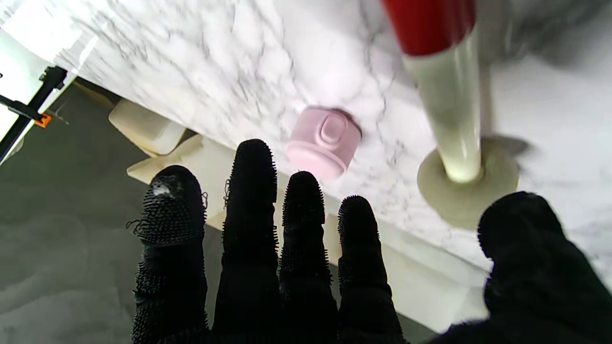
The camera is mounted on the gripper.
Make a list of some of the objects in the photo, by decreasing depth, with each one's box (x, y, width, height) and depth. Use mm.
white plastic container: [109, 99, 77, 56], 544 mm
orange and black clamp: [0, 95, 52, 33], 471 mm
pink toy cup: [287, 107, 75, 73], 221 mm
red and white lamp: [382, 0, 136, 229], 95 mm

